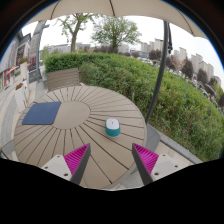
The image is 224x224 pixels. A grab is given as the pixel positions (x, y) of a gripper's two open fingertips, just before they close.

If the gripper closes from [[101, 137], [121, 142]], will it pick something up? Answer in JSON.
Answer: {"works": false, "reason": "misses"}

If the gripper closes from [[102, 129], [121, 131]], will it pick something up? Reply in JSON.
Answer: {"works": true}

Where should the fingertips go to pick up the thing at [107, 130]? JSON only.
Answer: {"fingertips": [[102, 127], [121, 128]]}

